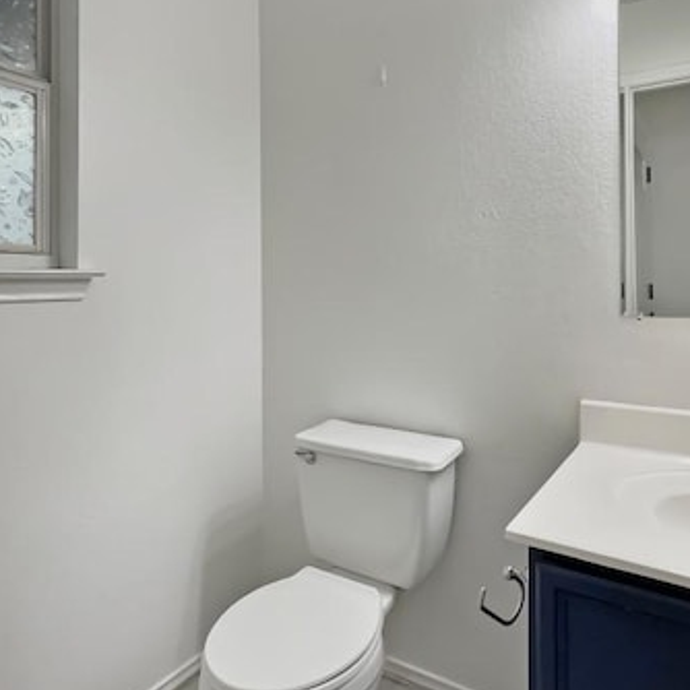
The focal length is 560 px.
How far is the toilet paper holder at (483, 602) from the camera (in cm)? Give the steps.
Opposite edges: (507, 566), (507, 627)
Actual span ≈ 15.6 cm
Span in pixels = 627 − 566 = 61 px
Depth = focal length × actual span / span in pixels = 560 × 15.6 / 61 = 143.2 cm
